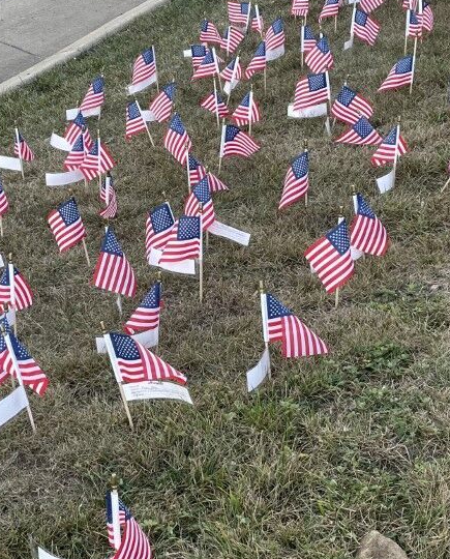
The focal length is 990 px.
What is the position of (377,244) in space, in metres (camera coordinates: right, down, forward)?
(0.61, -0.14, 4.10)

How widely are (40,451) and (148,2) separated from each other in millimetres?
4709

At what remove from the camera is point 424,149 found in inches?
198

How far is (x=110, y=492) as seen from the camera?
307cm

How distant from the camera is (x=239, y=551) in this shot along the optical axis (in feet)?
9.49

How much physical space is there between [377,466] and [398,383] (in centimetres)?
44

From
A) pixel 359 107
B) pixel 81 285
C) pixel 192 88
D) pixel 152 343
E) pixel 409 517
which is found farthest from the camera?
pixel 192 88

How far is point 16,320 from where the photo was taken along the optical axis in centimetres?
402

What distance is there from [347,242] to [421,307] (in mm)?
403

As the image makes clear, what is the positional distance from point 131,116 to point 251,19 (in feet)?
6.58

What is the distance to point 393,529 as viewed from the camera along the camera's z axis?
2.98 m

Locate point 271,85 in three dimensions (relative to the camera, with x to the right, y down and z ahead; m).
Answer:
(0.27, -1.14, 5.96)

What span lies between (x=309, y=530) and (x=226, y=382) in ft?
2.53

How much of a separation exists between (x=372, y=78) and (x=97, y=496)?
11.7 ft

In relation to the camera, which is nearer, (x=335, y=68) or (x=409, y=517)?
(x=409, y=517)

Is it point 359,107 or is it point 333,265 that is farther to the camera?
point 359,107

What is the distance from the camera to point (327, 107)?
530cm

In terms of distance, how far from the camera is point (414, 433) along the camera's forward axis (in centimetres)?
333

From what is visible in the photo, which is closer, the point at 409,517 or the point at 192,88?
the point at 409,517

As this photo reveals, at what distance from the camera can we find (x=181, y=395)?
317 cm

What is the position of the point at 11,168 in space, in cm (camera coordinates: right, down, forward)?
(-108, -56, 501)

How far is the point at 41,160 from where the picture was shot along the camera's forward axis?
5365 millimetres

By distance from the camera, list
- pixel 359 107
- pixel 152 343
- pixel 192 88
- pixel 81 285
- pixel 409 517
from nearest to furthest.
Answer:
pixel 409 517, pixel 152 343, pixel 81 285, pixel 359 107, pixel 192 88
